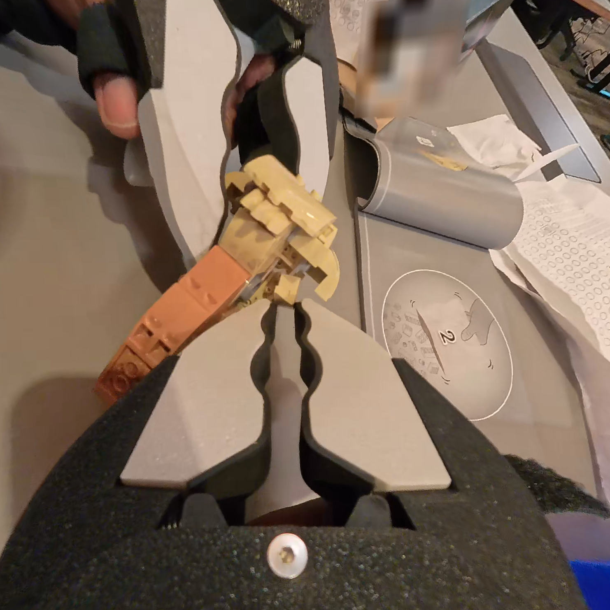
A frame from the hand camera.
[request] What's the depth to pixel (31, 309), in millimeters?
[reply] 140 mm
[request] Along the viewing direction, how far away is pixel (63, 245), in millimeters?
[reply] 158 mm
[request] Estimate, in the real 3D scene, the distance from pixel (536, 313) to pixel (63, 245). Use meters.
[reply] 0.339 m
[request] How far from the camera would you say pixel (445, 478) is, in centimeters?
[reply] 6.4 cm
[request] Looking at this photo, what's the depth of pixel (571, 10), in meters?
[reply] 2.156 m
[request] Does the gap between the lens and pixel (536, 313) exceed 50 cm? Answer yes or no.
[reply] no
